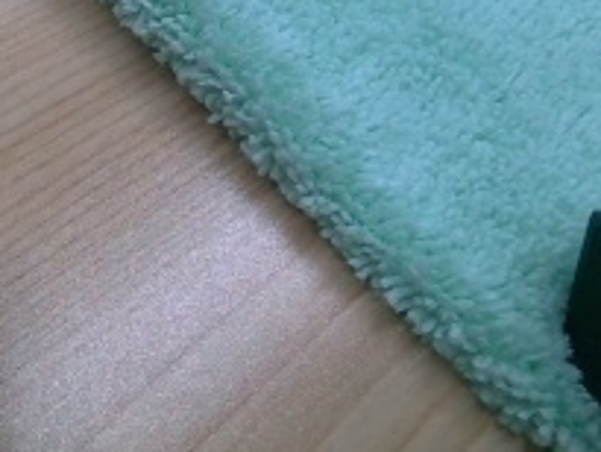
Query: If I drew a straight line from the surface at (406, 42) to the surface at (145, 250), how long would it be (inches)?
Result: 2.1 inches
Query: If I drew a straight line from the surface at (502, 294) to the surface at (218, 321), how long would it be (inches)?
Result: 1.6 inches
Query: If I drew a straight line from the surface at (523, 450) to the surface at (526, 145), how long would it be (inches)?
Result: 1.8 inches
